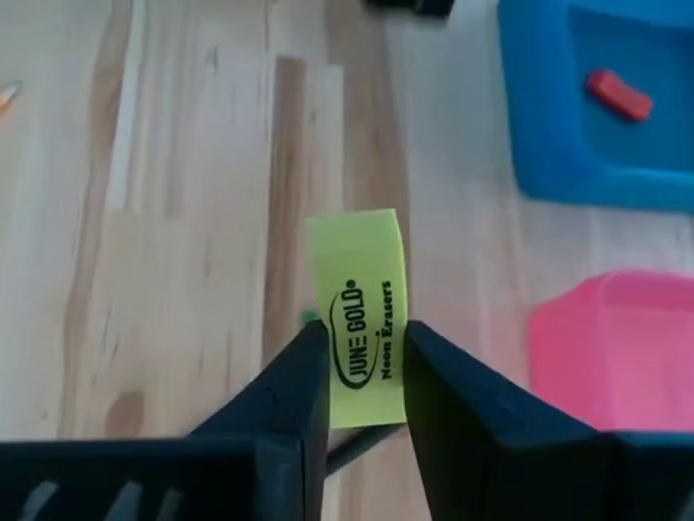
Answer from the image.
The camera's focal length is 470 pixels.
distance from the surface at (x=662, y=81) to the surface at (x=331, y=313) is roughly 414 millimetres
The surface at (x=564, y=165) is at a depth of 282 millimetres.
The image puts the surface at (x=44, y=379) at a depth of 218 millimetres.
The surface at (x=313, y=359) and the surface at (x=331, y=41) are 279 millimetres apart.
